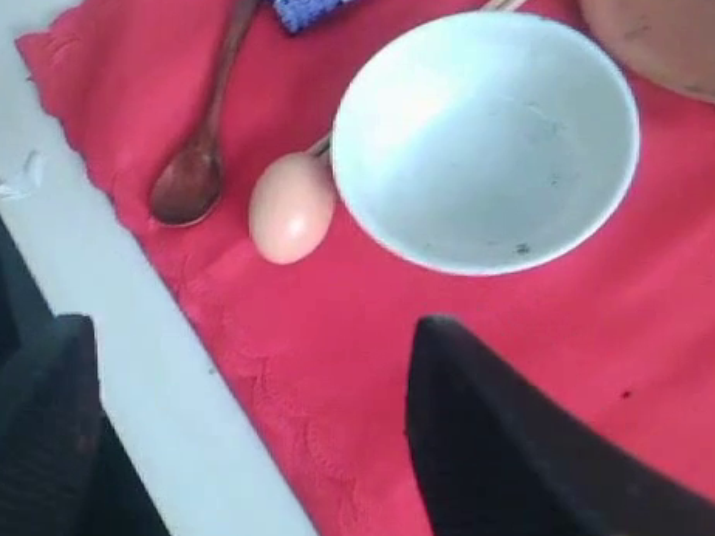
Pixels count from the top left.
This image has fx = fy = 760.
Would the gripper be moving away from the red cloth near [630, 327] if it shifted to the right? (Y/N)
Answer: N
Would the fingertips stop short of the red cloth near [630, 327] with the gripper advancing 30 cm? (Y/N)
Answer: N
